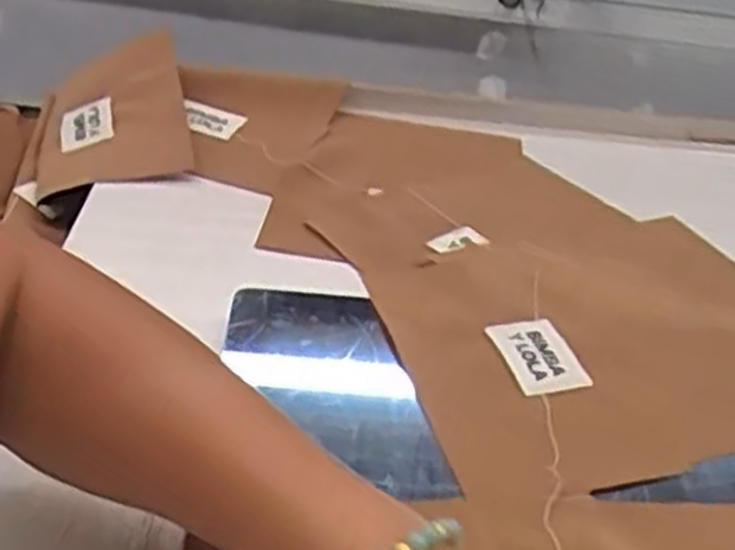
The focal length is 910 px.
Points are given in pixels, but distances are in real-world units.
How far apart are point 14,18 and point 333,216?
0.678 m

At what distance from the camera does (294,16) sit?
1165 millimetres

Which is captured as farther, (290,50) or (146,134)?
(290,50)

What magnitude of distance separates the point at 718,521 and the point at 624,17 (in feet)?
3.244

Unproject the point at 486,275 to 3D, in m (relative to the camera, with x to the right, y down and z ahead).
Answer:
(0.075, 0.000, 0.573)

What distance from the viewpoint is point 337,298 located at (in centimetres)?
54.7

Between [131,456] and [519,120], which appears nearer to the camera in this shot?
[131,456]

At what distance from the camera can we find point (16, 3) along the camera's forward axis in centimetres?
111.5

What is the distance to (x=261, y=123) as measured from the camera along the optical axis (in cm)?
74.5

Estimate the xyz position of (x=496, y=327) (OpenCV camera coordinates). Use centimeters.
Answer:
(7.4, 3.1, 52.2)

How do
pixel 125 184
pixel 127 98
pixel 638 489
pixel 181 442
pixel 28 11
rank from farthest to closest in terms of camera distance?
pixel 28 11, pixel 127 98, pixel 125 184, pixel 638 489, pixel 181 442

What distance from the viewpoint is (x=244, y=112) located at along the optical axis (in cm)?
76.0

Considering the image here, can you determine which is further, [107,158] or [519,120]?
[519,120]

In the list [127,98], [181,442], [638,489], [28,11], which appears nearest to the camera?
[181,442]

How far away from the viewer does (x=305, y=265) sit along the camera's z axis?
59.8 cm

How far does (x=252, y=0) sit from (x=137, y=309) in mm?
881

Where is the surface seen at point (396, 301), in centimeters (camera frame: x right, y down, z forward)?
(1.7, 1.6, 54.5)

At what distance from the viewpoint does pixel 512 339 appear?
51.7 centimetres

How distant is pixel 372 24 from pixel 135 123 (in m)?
0.530

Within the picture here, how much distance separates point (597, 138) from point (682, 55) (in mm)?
490

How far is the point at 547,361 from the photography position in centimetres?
50.5

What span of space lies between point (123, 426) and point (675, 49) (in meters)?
1.050

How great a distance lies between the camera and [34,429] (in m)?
0.380
